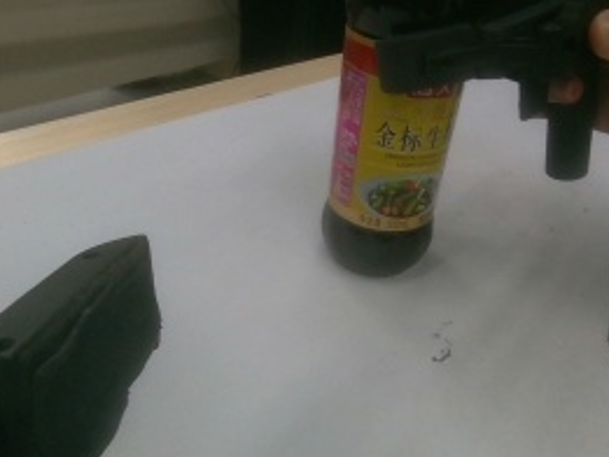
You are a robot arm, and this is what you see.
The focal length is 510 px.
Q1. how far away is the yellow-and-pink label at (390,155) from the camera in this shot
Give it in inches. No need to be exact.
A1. 10 inches

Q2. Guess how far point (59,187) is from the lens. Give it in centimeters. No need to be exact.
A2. 35 centimeters

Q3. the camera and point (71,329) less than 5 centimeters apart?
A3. no

